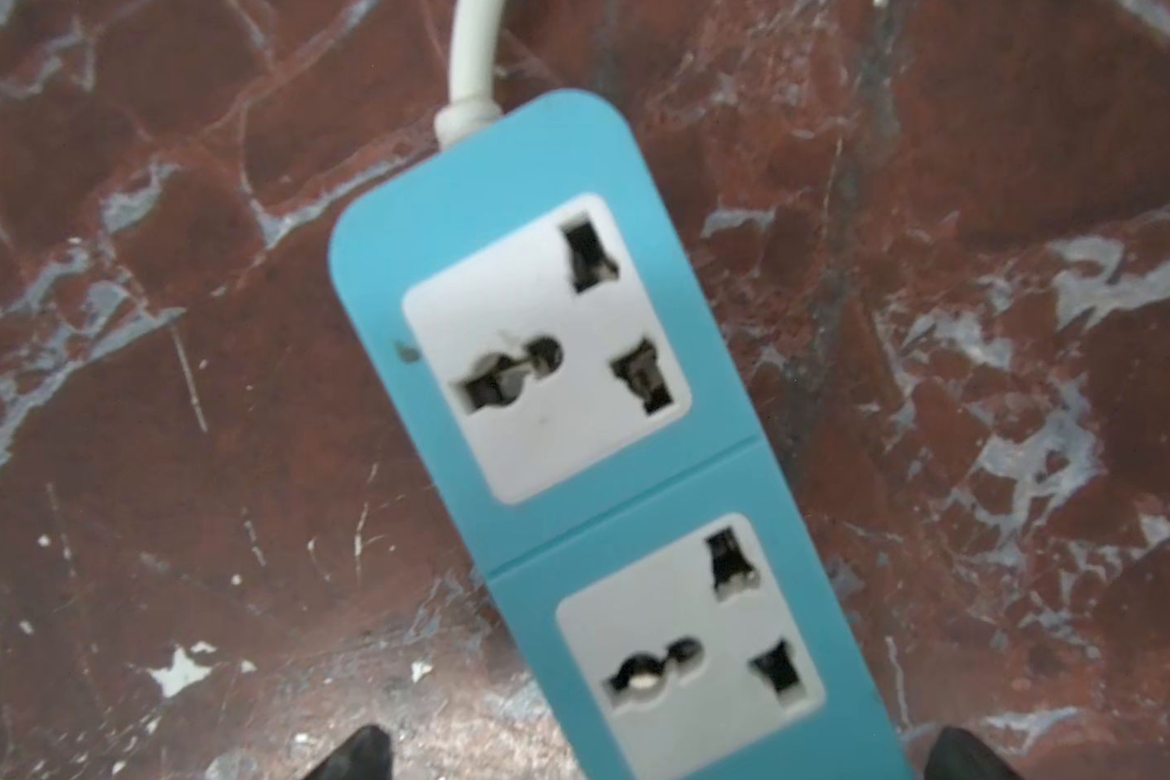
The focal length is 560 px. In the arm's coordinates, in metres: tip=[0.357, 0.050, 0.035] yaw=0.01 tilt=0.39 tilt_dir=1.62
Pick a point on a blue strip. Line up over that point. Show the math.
Blue strip: pixel (618, 487)
Where the gripper would land: (645, 753)
Error right in the picture ≈ -0.004 m
Error up in the picture ≈ 0.044 m
Picture right, in the arm's axes = (cos(yaw), sin(yaw)) = (cos(0.01), sin(0.01)) = (1.000, 0.010)
Picture up, in the arm's axes = (-sin(yaw), cos(yaw)) = (-0.010, 1.000)
Move = error right * picture right + error up * picture up = -0.004 * (1.000, 0.010) + 0.044 * (-0.010, 1.000) = (-0.004, 0.044) m
Goal = tip + move = (0.357, 0.050) + (-0.004, 0.044) = (0.353, 0.094) m
Length of the move = sqrt((-0.004)^2 + 0.044^2) = 0.044 m
Lined up before the move (within 0.02 m)? 0.044 >= 0.02, so no
